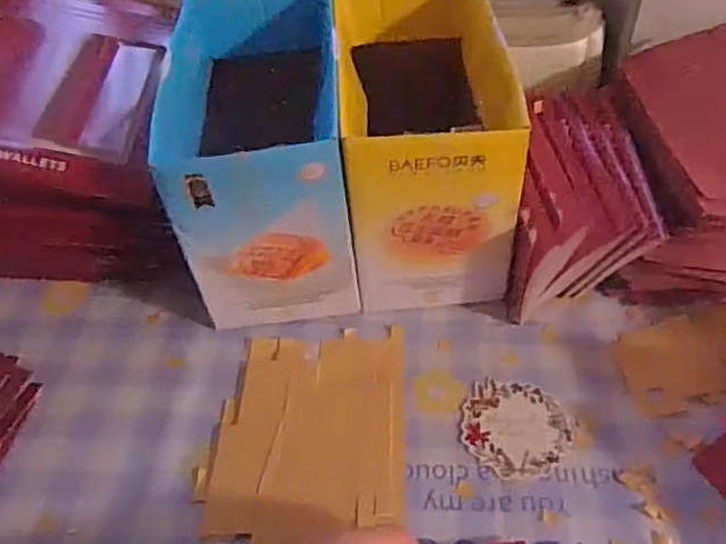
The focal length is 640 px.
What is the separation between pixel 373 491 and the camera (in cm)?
39.0

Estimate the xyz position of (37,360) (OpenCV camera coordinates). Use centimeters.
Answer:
(-23.2, 6.3, 46.9)

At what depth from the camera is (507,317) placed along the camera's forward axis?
1.544 feet

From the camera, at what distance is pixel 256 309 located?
1.534 ft

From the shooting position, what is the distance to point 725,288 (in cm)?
46.2

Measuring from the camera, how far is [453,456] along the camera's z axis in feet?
1.327

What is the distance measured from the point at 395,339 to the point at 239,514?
15.8 centimetres

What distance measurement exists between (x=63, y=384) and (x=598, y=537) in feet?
1.198

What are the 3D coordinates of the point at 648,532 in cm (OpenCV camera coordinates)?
(16.4, 15.0, 36.3)

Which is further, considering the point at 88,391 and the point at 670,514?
the point at 88,391

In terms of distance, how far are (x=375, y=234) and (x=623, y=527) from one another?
0.761ft

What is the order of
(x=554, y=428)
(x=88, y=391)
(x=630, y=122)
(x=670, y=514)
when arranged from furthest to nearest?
(x=630, y=122), (x=88, y=391), (x=554, y=428), (x=670, y=514)

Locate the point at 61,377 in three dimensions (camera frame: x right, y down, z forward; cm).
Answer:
(-21.3, 7.5, 46.3)

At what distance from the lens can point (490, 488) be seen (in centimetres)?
38.9

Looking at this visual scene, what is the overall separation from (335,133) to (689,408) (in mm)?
284

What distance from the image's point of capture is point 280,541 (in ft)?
1.223

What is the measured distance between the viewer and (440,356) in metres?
0.453

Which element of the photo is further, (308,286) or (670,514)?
(308,286)

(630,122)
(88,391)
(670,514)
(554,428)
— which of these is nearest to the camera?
(670,514)

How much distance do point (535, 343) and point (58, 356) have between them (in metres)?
0.345

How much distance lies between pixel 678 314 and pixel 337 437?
260 mm

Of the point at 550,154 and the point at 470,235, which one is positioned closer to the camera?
the point at 470,235

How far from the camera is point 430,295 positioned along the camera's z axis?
0.468m
